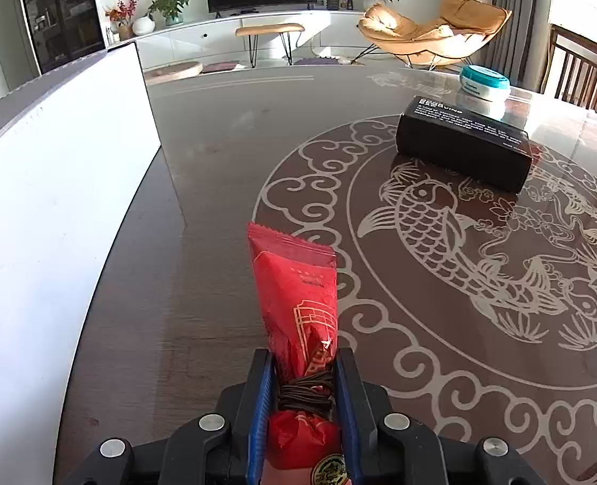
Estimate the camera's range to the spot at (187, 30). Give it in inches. 86.7 inches.
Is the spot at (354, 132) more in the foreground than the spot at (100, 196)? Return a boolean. False
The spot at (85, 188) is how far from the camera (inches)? 6.2 inches.
